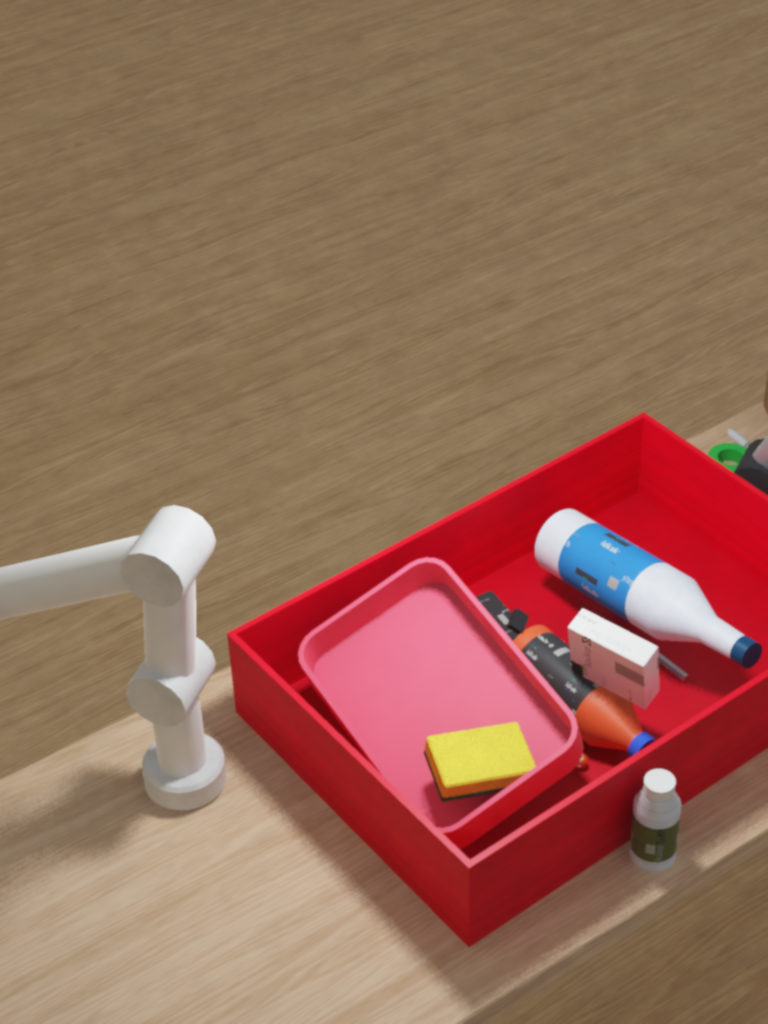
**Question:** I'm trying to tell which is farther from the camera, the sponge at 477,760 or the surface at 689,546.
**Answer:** the surface at 689,546

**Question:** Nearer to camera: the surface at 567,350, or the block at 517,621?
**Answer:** the block at 517,621

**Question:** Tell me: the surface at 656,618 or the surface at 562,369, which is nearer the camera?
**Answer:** the surface at 656,618

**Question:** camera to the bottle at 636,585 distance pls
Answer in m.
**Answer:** about 2.03 metres

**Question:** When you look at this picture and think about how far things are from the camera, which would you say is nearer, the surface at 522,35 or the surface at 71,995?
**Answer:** the surface at 71,995

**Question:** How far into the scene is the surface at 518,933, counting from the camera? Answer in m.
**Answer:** about 1.83 metres

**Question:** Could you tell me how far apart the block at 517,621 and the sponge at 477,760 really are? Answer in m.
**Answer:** about 0.21 metres

